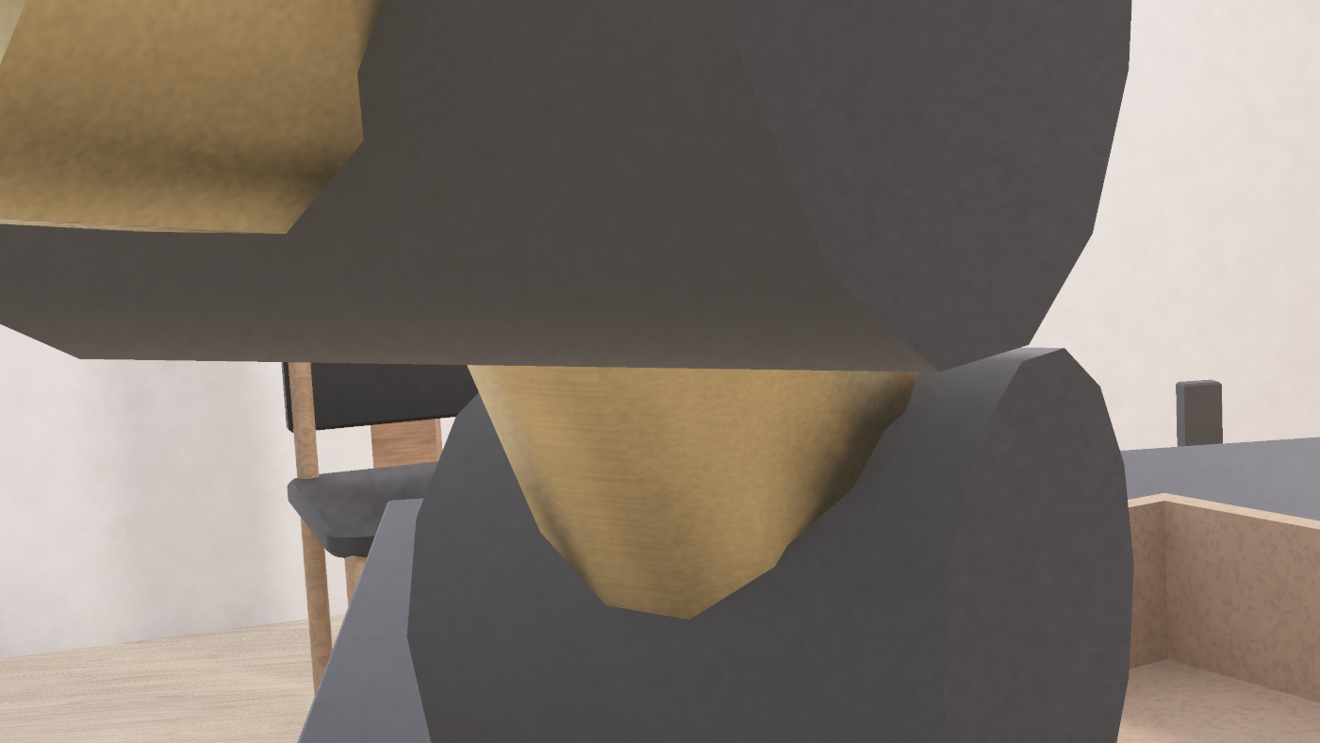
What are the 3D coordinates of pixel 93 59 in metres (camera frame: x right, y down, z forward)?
(-0.041, -0.022, 0.130)

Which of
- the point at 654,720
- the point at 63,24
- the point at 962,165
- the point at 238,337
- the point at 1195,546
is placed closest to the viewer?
the point at 63,24

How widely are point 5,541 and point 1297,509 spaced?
269.4cm

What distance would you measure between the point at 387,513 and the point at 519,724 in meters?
0.945

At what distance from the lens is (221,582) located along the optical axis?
3.418 metres

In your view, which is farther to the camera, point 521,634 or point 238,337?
point 521,634

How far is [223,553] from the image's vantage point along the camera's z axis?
11.203 ft

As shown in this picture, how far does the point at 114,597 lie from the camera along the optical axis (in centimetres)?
335.8

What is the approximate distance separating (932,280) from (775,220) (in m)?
0.025

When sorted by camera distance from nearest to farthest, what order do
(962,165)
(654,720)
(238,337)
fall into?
(962,165) → (238,337) → (654,720)

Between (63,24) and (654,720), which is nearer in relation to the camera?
(63,24)

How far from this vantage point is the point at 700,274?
0.148 meters

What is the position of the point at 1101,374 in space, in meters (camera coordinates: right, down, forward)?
(0.973, 0.007, 3.985)

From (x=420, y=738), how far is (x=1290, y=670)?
363 millimetres

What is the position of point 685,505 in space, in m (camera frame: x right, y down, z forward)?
(0.004, 0.023, 0.306)

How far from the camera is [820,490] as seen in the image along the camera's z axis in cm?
30.9

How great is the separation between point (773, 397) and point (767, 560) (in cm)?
3.1

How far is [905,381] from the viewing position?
32.0 centimetres

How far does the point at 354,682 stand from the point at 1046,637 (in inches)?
22.44

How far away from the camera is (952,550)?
296 millimetres

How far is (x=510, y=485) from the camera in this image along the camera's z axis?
0.347 meters

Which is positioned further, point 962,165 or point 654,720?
point 654,720

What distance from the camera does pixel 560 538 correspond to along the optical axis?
1.080 feet
